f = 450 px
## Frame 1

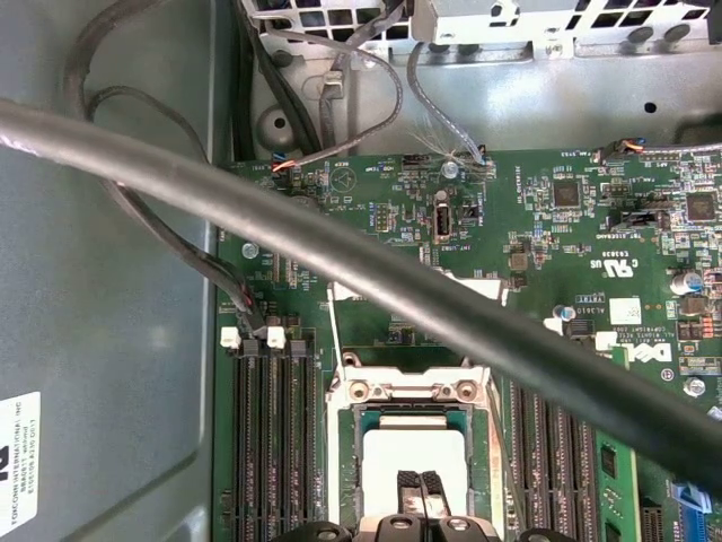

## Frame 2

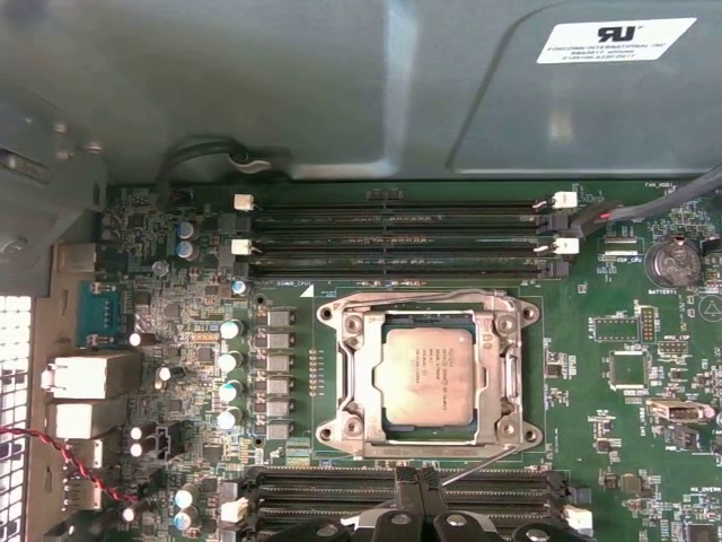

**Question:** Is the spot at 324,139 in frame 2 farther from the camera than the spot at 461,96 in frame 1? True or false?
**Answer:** false

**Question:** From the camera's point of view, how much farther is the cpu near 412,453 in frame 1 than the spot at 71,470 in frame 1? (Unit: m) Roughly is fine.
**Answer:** 0.07

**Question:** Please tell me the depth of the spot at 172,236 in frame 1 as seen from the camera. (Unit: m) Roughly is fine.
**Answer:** 0.14

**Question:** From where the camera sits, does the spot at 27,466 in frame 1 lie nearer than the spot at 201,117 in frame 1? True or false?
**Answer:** true

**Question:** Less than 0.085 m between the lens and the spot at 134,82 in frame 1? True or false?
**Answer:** false

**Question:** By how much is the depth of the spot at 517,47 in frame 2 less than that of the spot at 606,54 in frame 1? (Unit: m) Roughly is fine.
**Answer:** 0.11

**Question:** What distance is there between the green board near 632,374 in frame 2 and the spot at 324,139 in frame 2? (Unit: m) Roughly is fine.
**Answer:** 0.17

